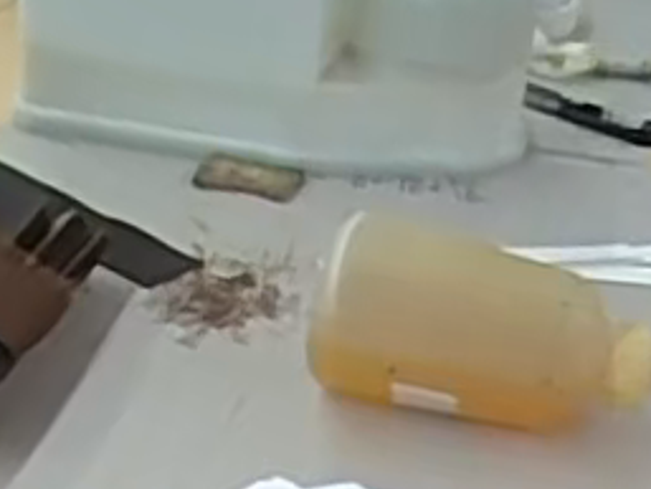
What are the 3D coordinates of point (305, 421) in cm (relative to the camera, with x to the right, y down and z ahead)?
(-0.7, 6.3, 52.5)

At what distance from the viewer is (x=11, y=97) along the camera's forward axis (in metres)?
0.724

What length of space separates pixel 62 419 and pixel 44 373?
0.028 metres

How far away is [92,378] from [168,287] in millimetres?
75

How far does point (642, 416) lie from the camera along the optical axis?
0.514 m

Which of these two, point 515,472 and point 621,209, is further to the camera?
point 621,209

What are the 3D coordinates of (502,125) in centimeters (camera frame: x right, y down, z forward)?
(8.9, -6.0, 73.5)

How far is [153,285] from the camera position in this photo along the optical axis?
1.973 ft

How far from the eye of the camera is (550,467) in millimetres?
509

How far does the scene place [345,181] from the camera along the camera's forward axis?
2.278ft

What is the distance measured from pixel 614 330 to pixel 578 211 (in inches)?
8.03

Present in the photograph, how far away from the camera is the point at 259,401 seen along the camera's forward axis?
529mm

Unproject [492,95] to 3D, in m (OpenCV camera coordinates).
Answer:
(0.084, -0.075, 0.735)

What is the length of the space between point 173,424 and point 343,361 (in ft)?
0.207

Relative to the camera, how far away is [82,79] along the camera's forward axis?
2.327 ft

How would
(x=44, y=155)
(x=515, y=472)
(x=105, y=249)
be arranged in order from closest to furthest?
(x=515, y=472)
(x=105, y=249)
(x=44, y=155)

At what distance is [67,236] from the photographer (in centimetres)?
58.7

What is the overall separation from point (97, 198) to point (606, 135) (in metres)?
0.281

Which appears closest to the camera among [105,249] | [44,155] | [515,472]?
[515,472]

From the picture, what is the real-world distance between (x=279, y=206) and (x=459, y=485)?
20.4 cm

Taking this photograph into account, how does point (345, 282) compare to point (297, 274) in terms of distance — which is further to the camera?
point (297, 274)

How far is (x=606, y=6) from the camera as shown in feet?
3.313

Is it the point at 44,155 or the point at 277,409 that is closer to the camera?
the point at 277,409
